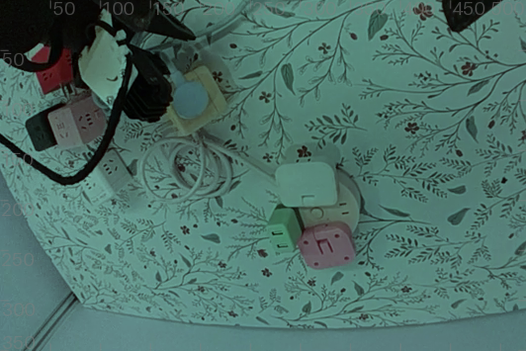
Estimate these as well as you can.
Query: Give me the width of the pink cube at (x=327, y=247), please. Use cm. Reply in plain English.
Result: Just about 6.6 cm.
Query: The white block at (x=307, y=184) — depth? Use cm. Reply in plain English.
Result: That's 36.3 cm.
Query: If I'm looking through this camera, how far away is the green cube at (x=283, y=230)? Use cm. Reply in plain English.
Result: I'd say 36.4 cm.
